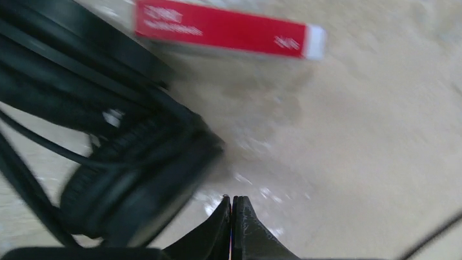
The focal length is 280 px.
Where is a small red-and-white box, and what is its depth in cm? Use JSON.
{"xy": [175, 21], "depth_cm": 10.1}
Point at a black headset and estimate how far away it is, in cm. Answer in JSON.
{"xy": [60, 66], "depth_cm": 10.7}
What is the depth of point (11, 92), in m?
0.103
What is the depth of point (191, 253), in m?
0.078
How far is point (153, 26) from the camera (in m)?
0.101
